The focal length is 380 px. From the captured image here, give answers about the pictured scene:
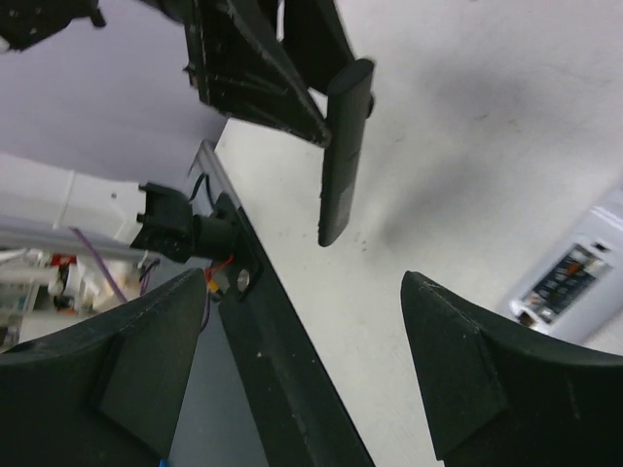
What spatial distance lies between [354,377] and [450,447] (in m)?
0.255

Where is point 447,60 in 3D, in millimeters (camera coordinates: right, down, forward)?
(120, -150, 332)

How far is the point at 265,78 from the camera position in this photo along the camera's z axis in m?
0.212

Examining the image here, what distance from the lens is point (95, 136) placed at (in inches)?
27.32

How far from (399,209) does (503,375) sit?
276 millimetres

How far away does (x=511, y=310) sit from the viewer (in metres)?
0.231

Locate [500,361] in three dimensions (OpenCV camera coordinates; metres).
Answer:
(0.037, 0.025, 0.074)

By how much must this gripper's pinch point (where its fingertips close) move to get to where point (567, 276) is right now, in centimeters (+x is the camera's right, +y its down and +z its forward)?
(14.6, 0.6, 6.1)

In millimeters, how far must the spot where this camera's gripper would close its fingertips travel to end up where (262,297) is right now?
352

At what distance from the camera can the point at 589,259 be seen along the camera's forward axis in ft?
0.668

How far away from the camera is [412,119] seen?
35.0 cm

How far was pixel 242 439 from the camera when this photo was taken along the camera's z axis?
0.464m

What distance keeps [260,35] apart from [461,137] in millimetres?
186

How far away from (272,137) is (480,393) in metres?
0.513

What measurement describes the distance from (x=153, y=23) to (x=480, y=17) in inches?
21.09

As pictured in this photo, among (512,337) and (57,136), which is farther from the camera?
(57,136)

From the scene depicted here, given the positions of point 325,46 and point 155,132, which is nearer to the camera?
point 325,46

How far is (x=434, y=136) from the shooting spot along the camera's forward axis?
327 millimetres

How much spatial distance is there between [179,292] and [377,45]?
38.1cm

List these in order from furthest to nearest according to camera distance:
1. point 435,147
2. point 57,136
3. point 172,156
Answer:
point 172,156 > point 57,136 > point 435,147

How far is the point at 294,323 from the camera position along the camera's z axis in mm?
429

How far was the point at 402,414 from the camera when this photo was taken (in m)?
0.298

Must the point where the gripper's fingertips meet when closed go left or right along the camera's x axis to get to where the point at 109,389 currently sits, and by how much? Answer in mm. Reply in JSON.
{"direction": "left", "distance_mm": 38}

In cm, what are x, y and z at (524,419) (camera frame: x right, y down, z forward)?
(3.8, 3.3, 6.6)

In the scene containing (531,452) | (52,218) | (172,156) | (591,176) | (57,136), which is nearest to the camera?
(531,452)

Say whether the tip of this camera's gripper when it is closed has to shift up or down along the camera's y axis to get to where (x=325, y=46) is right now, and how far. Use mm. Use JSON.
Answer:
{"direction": "up", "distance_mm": 133}

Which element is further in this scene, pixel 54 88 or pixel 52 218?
pixel 54 88
